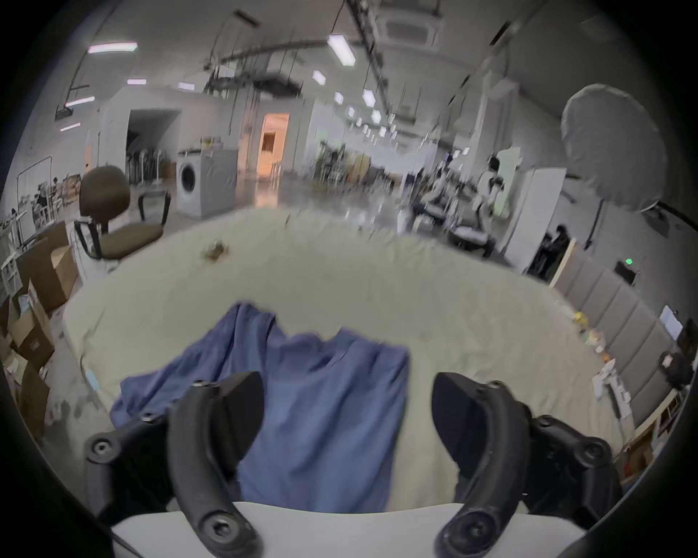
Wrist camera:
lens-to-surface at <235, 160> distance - 1.9 m
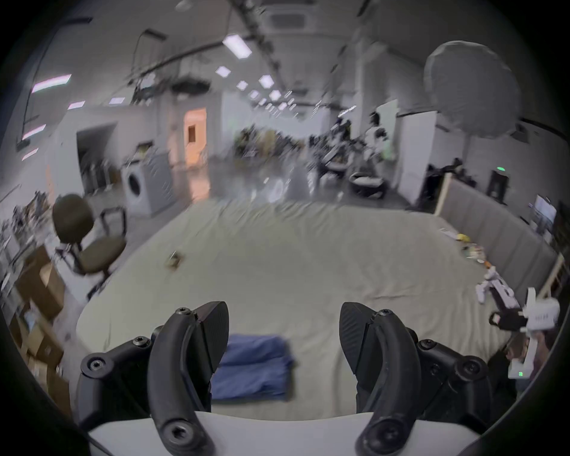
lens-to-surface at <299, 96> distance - 5.8 m
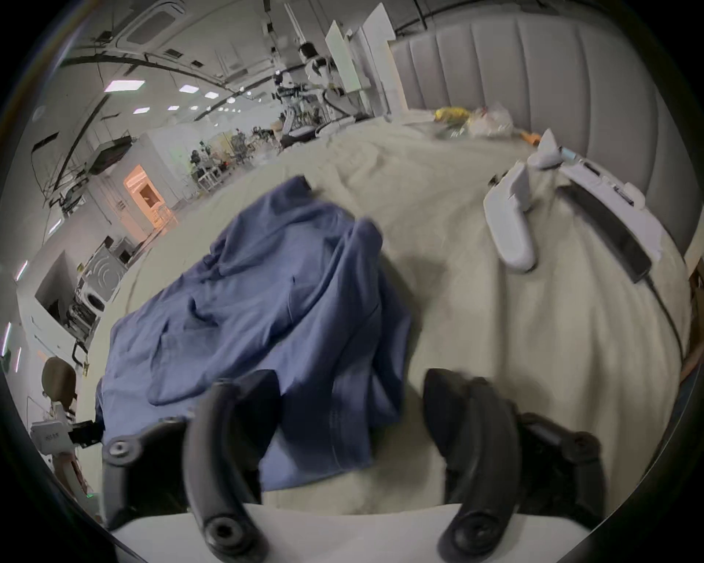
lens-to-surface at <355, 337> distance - 0.1 m
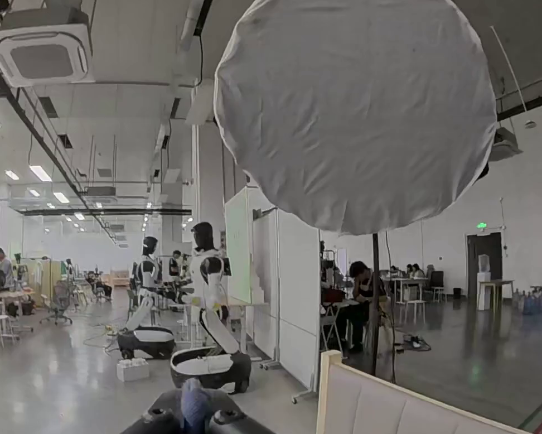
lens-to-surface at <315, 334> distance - 2.5 m
